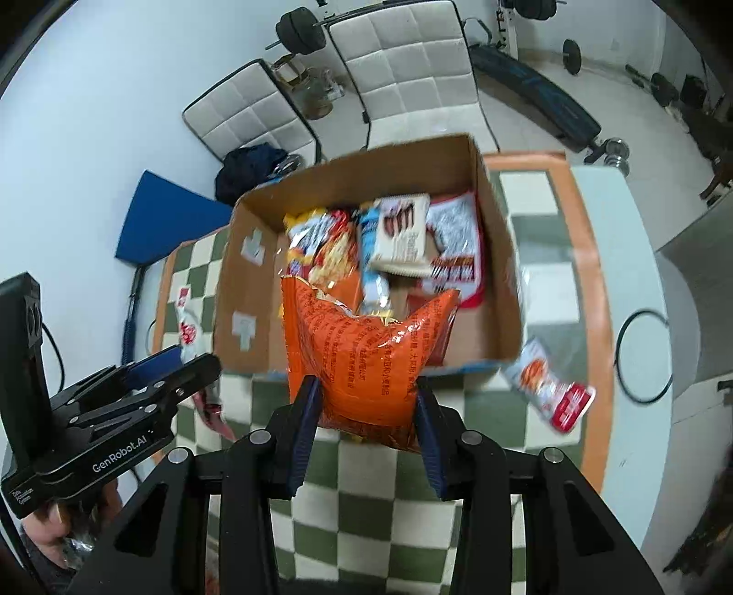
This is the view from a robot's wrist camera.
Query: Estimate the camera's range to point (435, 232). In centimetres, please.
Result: 33.4 cm
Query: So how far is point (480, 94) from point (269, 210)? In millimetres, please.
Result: 1649 mm
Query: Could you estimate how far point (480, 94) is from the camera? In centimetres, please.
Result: 120.9 cm
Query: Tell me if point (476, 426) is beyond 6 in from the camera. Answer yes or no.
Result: yes
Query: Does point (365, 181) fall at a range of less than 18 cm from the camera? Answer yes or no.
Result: no
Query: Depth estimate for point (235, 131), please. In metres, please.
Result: 0.855 m
